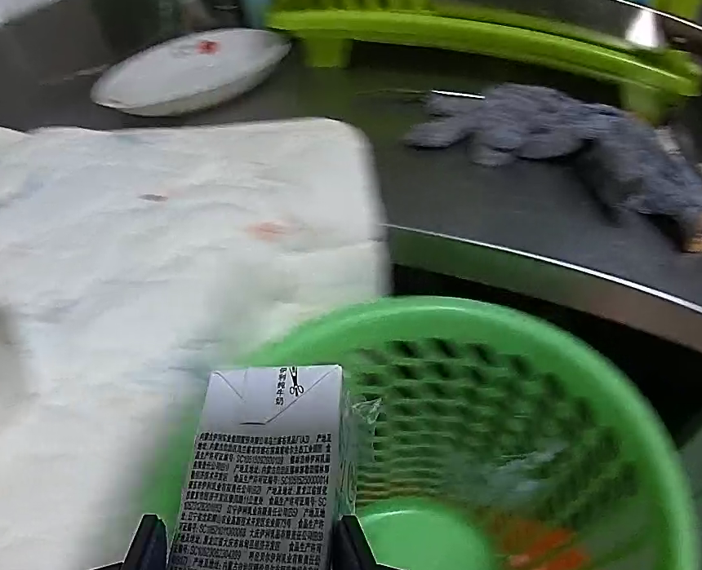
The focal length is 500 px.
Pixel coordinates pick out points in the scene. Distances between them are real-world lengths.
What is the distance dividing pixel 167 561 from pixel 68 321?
0.605 ft

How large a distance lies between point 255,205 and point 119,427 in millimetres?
146

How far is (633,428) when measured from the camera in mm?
231

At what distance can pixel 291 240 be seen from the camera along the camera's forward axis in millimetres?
277

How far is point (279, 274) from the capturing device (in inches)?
10.79

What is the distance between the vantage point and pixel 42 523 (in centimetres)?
16.4

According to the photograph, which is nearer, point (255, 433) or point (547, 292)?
point (255, 433)

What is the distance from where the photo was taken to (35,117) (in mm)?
505

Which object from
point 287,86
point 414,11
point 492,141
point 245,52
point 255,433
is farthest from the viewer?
point 245,52

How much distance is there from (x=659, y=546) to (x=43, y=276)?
383 millimetres

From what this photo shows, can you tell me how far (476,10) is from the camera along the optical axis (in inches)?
13.96

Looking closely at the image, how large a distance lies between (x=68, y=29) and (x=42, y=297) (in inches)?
19.22

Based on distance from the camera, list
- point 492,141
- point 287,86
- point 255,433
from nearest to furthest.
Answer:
point 255,433 → point 492,141 → point 287,86

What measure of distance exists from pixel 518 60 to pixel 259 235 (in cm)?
33.5

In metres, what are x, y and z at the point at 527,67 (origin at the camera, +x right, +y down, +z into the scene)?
(0.174, -0.213, 0.430)

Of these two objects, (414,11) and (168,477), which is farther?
(414,11)

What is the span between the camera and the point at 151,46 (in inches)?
23.90

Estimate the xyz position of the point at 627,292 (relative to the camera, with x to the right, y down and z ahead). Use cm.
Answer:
(15.7, -0.5, 25.6)

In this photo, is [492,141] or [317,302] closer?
[317,302]

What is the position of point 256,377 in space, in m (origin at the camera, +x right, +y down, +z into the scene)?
(-0.026, 0.026, 0.138)

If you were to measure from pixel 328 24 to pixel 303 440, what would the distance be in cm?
39.1

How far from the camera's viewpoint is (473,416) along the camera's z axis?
0.324 metres

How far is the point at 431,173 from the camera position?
31.9 centimetres
